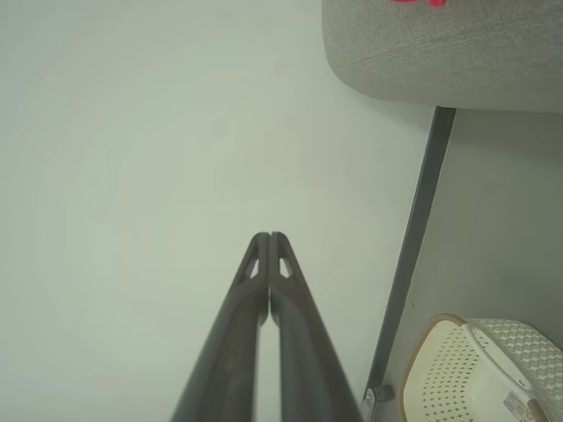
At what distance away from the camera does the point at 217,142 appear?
573mm

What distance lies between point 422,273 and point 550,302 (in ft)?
1.038

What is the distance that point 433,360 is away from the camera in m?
0.531

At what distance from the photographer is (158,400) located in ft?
2.652

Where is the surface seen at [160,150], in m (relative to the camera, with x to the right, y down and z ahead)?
(-0.229, -0.114, 0.560)

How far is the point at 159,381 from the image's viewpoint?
78.3cm

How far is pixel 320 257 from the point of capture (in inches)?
27.97

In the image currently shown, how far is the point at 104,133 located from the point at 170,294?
0.378 meters

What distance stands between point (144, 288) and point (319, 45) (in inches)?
24.77

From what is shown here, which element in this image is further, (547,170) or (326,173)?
(326,173)

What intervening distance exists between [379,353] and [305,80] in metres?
0.815

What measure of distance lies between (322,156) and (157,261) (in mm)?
432

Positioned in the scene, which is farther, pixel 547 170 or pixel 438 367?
pixel 438 367

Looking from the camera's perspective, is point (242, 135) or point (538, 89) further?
point (242, 135)

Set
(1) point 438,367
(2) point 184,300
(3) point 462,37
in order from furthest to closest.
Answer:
(2) point 184,300, (1) point 438,367, (3) point 462,37

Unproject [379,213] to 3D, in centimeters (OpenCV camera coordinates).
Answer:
(23.4, 0.5, 69.0)

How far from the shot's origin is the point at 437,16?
207mm

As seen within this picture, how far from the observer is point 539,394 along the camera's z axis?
0.317 metres

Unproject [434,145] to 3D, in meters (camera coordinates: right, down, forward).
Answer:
(0.339, -0.144, 0.645)

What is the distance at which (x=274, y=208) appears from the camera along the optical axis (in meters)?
0.644

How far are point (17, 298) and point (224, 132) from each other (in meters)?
0.583

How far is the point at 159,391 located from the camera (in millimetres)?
795

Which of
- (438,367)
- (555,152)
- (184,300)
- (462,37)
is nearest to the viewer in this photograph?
(462,37)
